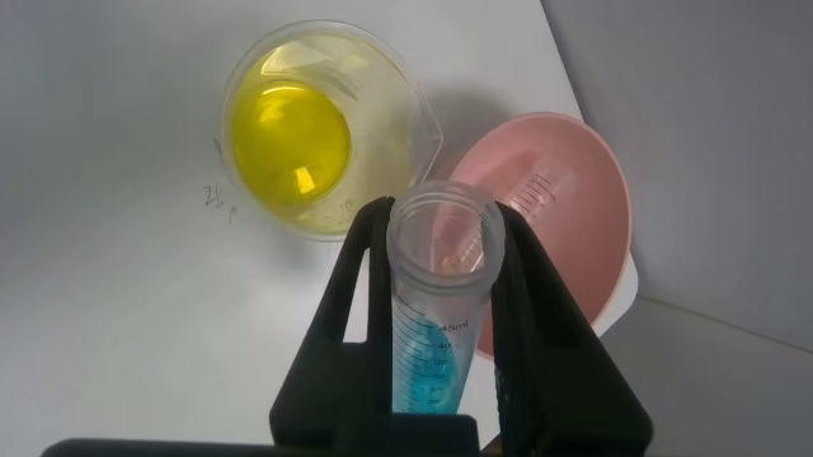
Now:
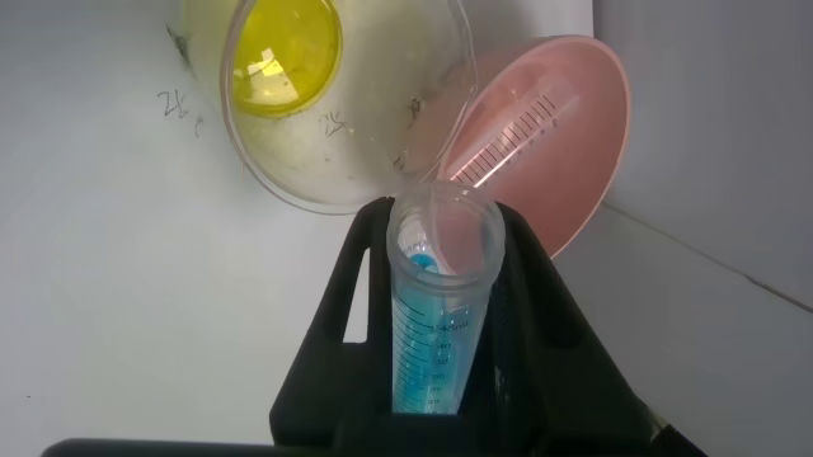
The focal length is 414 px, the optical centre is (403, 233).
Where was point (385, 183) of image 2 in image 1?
hidden
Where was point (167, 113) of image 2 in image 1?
[207, 203]
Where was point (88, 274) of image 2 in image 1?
[126, 349]
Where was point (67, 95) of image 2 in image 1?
[135, 191]
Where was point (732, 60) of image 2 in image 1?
[711, 123]
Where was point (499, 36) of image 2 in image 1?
hidden
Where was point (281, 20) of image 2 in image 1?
[300, 129]
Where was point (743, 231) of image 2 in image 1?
[808, 298]
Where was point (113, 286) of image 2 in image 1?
[146, 363]
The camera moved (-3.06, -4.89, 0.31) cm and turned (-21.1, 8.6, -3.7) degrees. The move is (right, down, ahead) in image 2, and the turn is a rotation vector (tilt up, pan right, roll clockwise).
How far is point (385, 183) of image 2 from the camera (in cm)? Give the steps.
In image 1: hidden, so can't triangulate
Depth ≈ 27.4 cm
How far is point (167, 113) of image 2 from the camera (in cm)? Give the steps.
In image 1: (207, 203)
Lens distortion: small
Without the rotation = (207, 203) rotated by (21.1, -8.6, 3.7) degrees = (103, 8)
Parallax in y = 8 - 113 = -105 px
Pixels from centre = 8 - 233 = -225 px
Depth = (focal length * move down - pixels from centre * move ahead) / parallax = (414 * (-4.89) - (-225) * 0.31) / (-105) = (-2024.46 - (-69.75)) / (-105) = -1954.71 / (-105) = 18.6 cm
